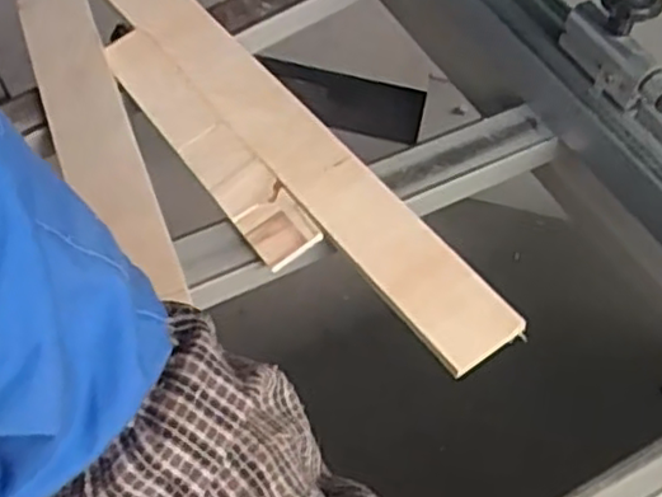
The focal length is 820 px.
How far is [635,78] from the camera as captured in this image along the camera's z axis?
0.777 metres

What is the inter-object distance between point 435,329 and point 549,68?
0.341 meters

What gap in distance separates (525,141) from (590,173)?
7.4 centimetres

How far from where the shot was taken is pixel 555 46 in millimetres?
854

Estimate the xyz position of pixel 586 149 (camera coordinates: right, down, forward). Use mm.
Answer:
(262, -102, 836)

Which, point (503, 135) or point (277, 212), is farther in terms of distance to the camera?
point (503, 135)

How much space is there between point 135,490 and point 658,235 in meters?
0.587

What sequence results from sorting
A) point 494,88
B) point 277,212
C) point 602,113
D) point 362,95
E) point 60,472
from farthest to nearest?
1. point 362,95
2. point 494,88
3. point 602,113
4. point 277,212
5. point 60,472

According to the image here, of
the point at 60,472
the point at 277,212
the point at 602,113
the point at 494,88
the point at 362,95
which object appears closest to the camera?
the point at 60,472

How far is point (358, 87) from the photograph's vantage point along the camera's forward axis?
140.9 cm

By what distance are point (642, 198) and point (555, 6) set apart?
224mm

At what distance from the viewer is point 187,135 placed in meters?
0.778

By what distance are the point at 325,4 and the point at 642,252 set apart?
0.457 m

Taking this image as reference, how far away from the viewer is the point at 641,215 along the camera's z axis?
2.589 feet

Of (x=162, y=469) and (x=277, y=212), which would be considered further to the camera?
(x=277, y=212)

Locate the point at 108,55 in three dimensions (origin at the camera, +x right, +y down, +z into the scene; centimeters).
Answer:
(-22.3, -19.4, 82.5)

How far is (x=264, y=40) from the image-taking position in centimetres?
95.9

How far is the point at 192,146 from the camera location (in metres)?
0.774

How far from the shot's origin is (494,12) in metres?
0.897

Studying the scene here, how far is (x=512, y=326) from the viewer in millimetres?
692

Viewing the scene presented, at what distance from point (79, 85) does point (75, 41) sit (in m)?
0.048

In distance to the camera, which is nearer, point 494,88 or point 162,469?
point 162,469

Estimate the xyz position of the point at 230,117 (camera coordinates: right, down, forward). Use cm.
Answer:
(-10.0, -13.0, 81.7)
